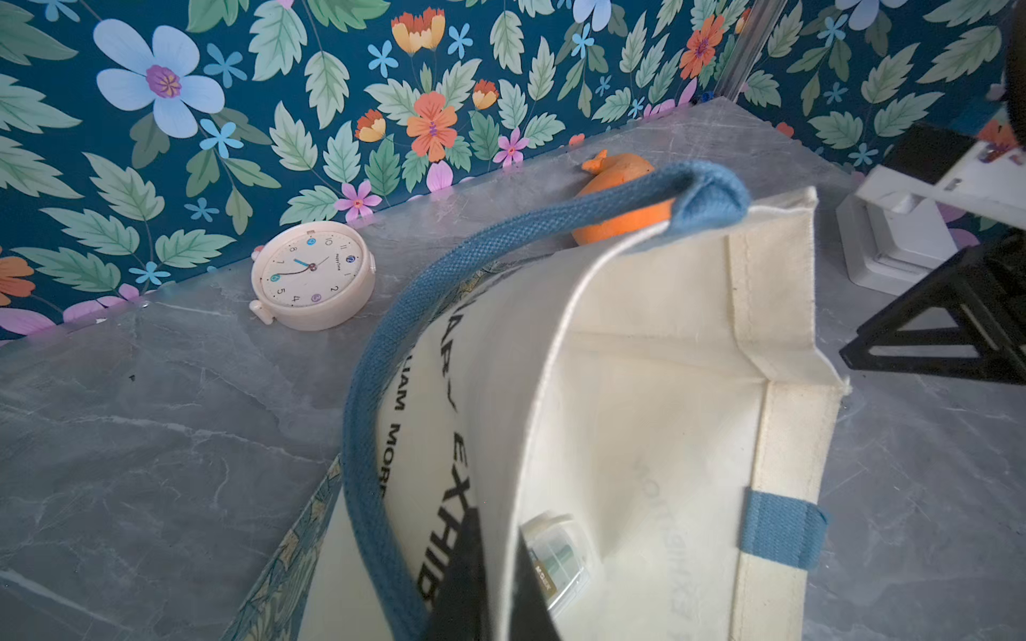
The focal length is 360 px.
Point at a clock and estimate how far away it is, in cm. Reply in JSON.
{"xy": [311, 276], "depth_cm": 39.6}
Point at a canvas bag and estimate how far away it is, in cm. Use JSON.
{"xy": [621, 390], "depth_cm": 24.2}
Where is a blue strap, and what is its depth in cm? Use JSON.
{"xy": [785, 524], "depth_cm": 21.9}
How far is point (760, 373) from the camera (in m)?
0.215
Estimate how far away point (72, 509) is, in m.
0.306
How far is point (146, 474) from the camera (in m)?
0.321
